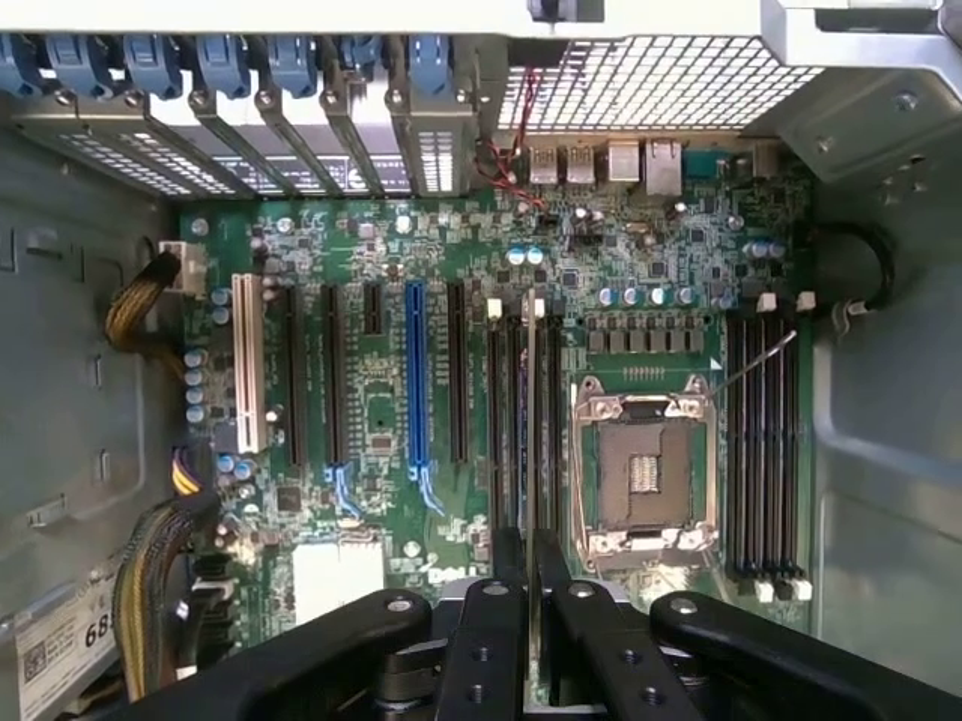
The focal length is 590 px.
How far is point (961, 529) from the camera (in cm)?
22.2
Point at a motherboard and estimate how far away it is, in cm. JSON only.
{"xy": [415, 371], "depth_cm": 29.2}
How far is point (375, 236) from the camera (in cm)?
29.5
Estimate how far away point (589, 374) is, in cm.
30.3
